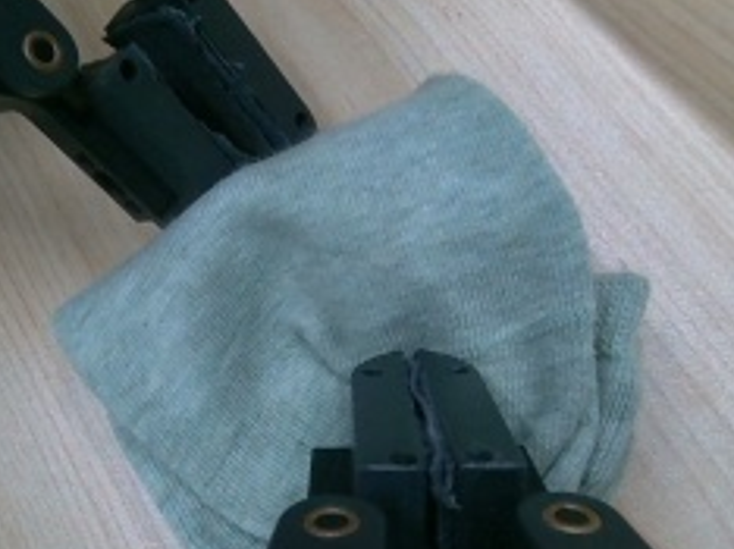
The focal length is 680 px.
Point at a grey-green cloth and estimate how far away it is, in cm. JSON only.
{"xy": [387, 243], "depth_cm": 8.9}
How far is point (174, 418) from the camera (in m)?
0.09
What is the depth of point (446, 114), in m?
0.09
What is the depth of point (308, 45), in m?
0.15
